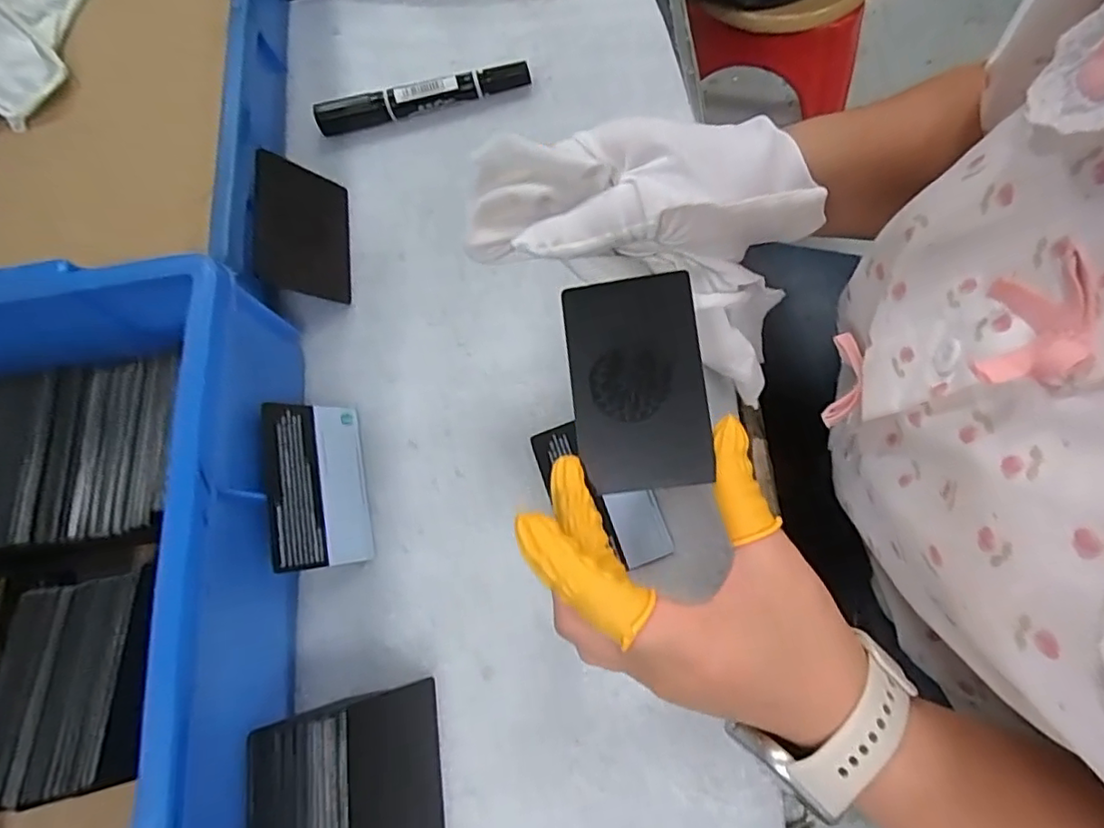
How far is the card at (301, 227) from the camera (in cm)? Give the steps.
Edge pixels: (280, 155), (280, 292)
Real size parallel to the image plane ≈ 8.3 cm
Size in the image = 292 - 155 = 137 px
Focal length ≈ 590 px
Distance from the camera = focal length · real size / size in the image = 590 · 8.3 / 137 = 35.7 cm
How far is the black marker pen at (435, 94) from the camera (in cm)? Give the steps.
Edge pixels: (316, 123), (531, 76)
Real size parallel to the image plane ≈ 14.9 cm
Size in the image = √((531 - 316)² + (123 - 76)²) = 220 px
Distance from the camera = focal length · real size / size in the image = 590 · 14.9 / 220 = 40.0 cm
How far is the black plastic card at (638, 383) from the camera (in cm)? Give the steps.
Edge pixels: (623, 280), (649, 491)
Real size parallel to the image plane ≈ 8.6 cm
Size in the image = √((649 - 623)² + (491 - 280)²) = 213 px
Distance from the camera = focal length · real size / size in the image = 590 · 8.6 / 213 = 23.8 cm
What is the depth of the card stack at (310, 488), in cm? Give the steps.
Edge pixels: (305, 404), (325, 568)
Real size parallel to the image plane ≈ 8.6 cm
Size in the image = √((325 - 305)² + (568 - 404)²) = 165 px
Distance from the camera = focal length · real size / size in the image = 590 · 8.6 / 165 = 30.8 cm
